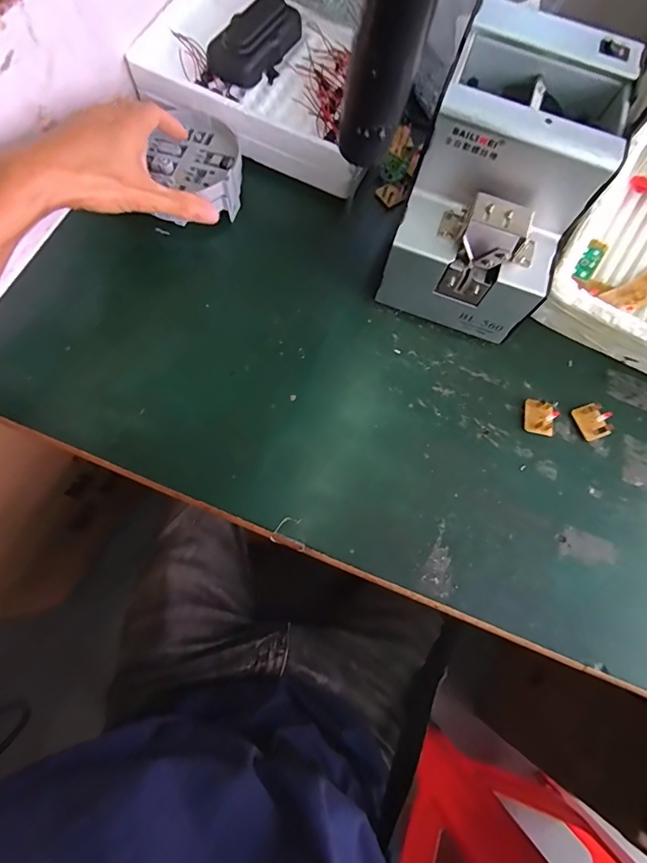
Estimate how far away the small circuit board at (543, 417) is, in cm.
36.1
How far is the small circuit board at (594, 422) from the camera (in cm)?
36.2
